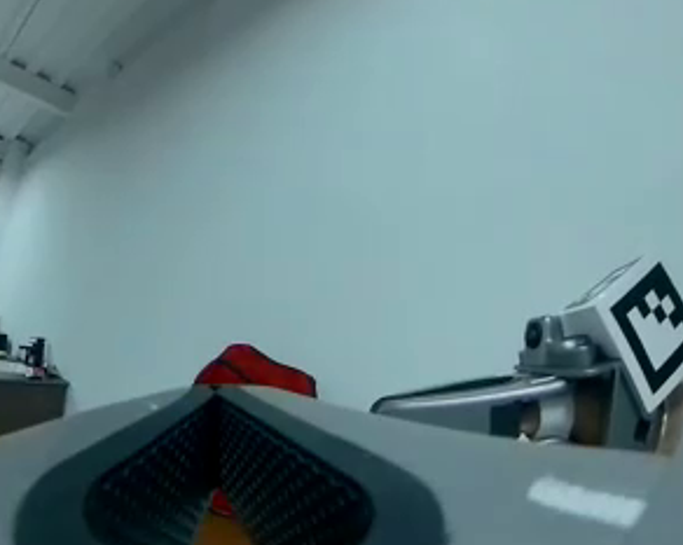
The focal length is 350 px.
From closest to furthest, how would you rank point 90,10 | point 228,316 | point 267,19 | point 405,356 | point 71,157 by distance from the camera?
point 405,356
point 228,316
point 267,19
point 90,10
point 71,157

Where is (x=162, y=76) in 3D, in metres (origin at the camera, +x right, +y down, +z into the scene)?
(-0.880, -1.049, 1.509)

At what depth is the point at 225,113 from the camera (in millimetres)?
1232

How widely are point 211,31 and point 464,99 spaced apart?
1.266m

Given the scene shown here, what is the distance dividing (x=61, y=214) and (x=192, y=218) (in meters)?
1.316

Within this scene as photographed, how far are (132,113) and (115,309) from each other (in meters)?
1.129

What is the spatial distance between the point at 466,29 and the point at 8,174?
402.5cm

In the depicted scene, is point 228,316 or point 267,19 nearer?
point 228,316

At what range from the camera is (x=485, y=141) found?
0.852 meters

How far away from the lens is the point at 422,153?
91.1cm

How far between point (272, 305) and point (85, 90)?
2.530m

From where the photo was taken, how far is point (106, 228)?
1.457 metres

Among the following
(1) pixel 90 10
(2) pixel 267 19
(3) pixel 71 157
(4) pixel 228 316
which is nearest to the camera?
(4) pixel 228 316

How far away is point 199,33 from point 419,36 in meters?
1.158

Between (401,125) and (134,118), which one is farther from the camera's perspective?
(134,118)

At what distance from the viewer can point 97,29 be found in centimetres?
156.0

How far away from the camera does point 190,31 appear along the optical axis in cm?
147.8

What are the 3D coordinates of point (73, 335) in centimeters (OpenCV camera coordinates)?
(-128.6, 36.8, 141.3)

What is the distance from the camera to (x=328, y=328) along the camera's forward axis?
92.9 cm

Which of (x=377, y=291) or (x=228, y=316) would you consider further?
(x=228, y=316)

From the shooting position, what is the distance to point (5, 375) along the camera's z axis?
3.711 ft

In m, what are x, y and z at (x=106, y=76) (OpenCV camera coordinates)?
(-1.582, -1.419, 1.871)

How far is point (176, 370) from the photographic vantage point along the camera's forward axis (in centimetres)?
110.0
